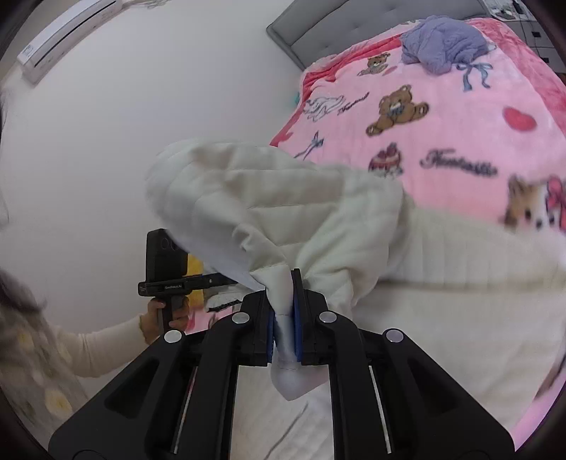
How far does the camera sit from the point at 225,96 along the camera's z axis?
1135mm

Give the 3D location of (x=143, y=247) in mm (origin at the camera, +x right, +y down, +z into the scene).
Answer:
(-685, 116, 923)

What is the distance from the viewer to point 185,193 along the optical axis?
0.430ft

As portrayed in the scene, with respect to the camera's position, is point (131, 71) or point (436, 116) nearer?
point (436, 116)

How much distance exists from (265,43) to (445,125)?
1.604 metres

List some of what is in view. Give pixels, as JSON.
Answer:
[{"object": "cream-white quilted jacket", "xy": [265, 197]}, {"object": "purple fleece garment", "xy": [442, 42]}, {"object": "air conditioner", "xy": [67, 32]}, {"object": "grey headboard", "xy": [336, 32]}, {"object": "pink teddy-bear blanket", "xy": [460, 124]}]

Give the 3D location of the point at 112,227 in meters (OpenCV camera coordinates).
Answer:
(-0.828, 0.016, 0.828)

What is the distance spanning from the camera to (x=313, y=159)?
0.670 m

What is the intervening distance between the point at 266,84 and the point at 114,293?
1590mm

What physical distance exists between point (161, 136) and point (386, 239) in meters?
1.161

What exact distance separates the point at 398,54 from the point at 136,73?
54.10 inches

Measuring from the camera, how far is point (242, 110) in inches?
47.40

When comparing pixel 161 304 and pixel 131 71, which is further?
pixel 131 71

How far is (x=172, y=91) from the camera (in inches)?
37.48

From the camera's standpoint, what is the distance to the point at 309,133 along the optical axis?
82.2 centimetres

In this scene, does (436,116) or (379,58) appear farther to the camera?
(379,58)

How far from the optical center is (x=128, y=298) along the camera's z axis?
864mm

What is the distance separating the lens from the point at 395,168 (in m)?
0.386
